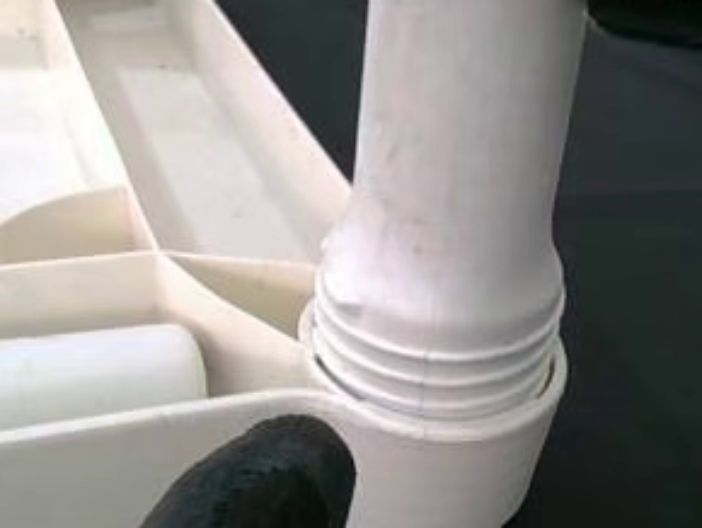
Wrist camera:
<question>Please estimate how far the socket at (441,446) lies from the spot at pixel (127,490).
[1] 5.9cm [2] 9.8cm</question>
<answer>1</answer>
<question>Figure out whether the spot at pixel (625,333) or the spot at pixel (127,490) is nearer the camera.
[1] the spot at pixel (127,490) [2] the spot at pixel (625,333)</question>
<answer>1</answer>
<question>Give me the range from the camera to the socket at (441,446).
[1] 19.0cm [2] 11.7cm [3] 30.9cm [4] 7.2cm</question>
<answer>1</answer>
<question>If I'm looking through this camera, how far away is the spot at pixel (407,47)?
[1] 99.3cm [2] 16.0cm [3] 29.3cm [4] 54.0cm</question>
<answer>2</answer>
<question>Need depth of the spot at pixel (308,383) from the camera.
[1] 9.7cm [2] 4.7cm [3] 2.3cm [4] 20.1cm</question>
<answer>4</answer>
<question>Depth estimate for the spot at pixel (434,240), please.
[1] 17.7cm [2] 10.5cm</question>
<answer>1</answer>
